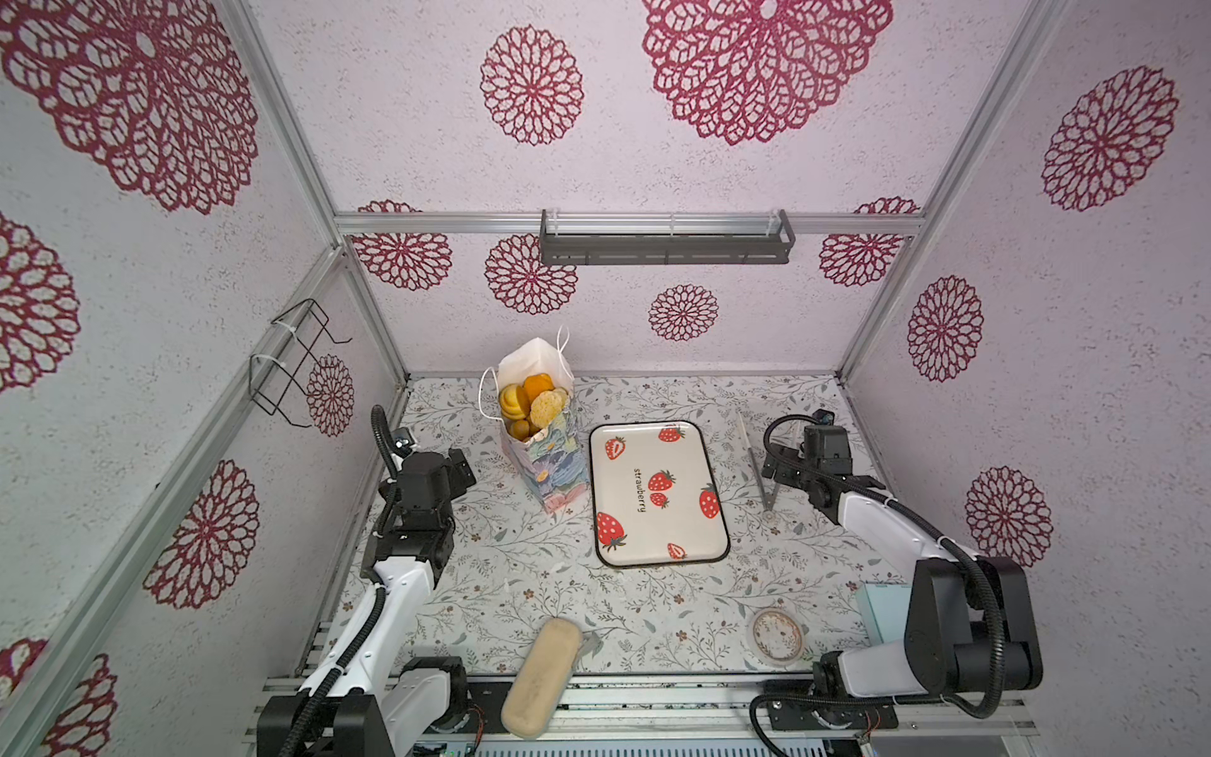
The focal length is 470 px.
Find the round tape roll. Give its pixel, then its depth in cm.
(776, 637), 83.2 cm
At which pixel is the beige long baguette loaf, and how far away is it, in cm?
(553, 648), 79.2 cm
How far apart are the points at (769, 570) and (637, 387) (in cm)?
54.3
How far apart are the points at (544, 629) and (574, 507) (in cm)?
25.9
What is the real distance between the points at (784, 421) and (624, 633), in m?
0.470
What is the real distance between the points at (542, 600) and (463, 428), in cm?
46.8
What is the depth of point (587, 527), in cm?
96.8
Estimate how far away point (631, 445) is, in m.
1.098
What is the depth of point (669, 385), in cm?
122.7
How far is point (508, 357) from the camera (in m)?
0.898
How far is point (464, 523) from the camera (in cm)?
97.1
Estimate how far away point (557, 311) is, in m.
1.140
